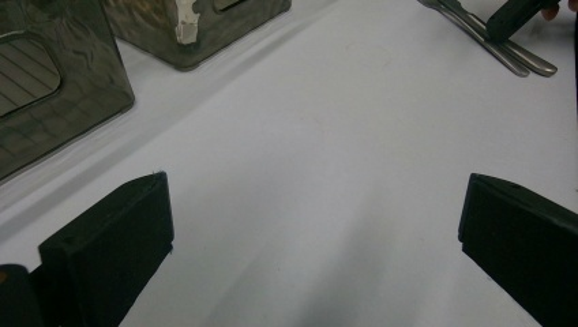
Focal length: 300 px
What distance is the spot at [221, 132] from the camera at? About 18.5 cm.
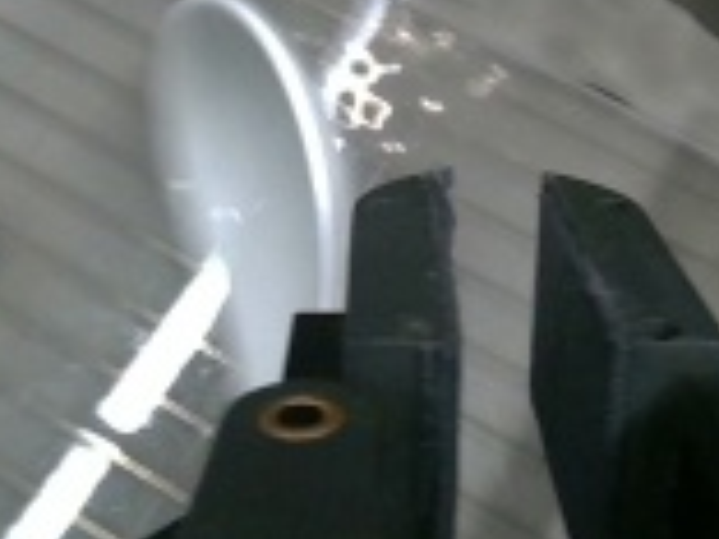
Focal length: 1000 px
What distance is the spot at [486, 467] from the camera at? About 15.3 cm.
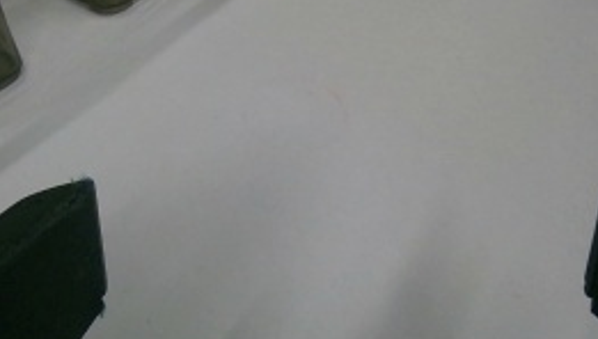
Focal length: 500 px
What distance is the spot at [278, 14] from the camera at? About 22.7 cm.
